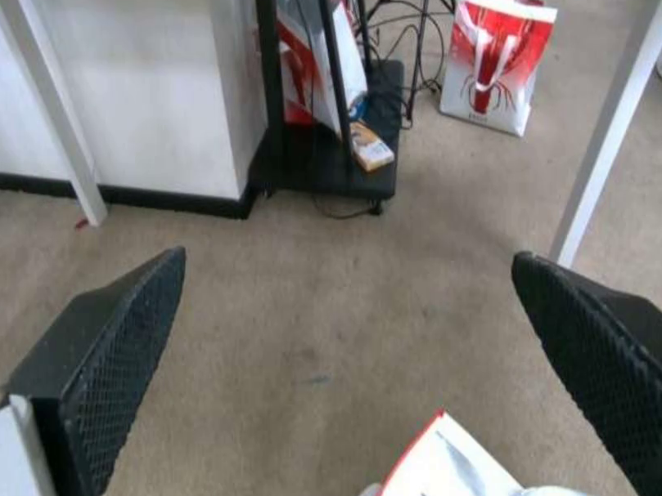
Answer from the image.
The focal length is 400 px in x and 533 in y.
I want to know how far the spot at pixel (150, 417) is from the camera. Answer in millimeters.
735 millimeters
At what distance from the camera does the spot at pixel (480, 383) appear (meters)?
0.780 meters
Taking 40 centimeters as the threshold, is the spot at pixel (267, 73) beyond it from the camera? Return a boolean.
true
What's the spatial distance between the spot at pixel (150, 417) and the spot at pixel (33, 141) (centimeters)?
75.5 centimeters
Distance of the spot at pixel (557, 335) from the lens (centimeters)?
10.3 centimeters
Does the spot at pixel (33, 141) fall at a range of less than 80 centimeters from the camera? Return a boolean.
false
